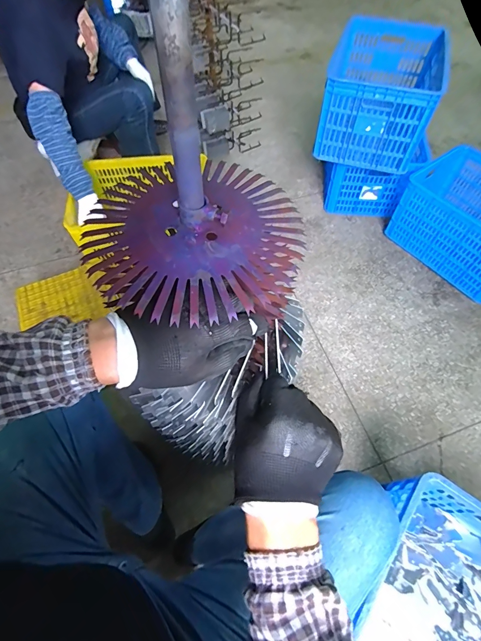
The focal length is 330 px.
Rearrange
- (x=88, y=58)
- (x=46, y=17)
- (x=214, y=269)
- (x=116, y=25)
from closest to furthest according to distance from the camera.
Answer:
(x=214, y=269)
(x=46, y=17)
(x=88, y=58)
(x=116, y=25)

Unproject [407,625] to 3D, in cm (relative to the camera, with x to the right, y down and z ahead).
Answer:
(33.5, 61.0, 65.9)

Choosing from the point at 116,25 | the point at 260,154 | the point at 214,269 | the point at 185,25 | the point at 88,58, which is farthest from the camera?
the point at 260,154

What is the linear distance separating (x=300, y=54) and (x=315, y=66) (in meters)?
0.114

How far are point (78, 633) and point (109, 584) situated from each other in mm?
43

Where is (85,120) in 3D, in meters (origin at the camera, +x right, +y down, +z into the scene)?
(-0.502, -0.650, 1.069)

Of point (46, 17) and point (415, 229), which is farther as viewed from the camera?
point (415, 229)

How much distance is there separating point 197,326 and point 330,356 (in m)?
0.823

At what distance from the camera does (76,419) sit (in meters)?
0.571

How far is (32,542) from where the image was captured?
0.493m

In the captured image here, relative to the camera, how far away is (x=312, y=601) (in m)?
0.268

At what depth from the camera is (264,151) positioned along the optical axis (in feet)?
4.478

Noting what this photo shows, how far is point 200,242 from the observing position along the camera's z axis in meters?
0.343

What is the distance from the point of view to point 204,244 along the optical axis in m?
0.342

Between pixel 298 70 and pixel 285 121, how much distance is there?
0.317m

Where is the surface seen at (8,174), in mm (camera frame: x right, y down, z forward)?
(-951, -598, 1352)

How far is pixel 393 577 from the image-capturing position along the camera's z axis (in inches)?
27.07

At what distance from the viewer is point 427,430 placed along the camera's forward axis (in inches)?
36.50

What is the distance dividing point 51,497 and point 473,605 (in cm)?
80.3

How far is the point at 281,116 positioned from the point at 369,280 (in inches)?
33.63

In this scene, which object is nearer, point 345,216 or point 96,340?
point 96,340

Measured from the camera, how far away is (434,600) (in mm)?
668

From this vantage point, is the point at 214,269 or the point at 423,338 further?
the point at 423,338
